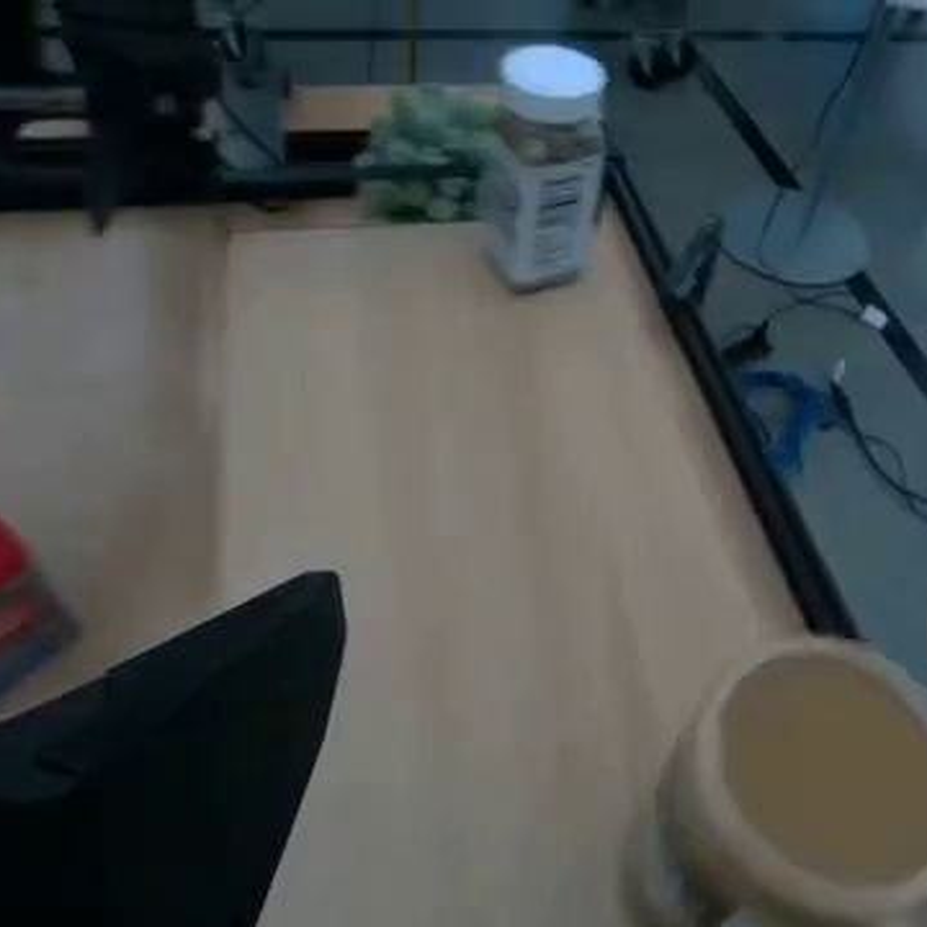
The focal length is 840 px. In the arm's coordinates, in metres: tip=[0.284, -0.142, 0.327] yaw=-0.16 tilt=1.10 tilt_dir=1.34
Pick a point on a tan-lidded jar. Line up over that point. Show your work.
Tan-lidded jar: pixel (814, 804)
Spot straight below the gripper: below the image
Error right in the image ≈ 0.051 m
Error up in the image ≈ 0.003 m
Image right, in the arm's axes = (cos(yaw), sin(yaw)) = (cos(-0.16), sin(-0.16)) = (0.987, -0.159)
Image up, in the arm's axes = (-sin(yaw), cos(yaw)) = (0.159, 0.987)
Move = error right * image right + error up * image up = 0.051 * (0.987, -0.159) + 0.003 * (0.159, 0.987) = (0.051, -0.005) m
Target = tip + move = (0.284, -0.142) + (0.051, -0.005) = (0.335, -0.147) m
Distance to move = sqrt(0.051^2 + (-0.005)^2) = 0.051 m
Lined up before the move (within 0.02 m)? 0.051 >= 0.02, so no
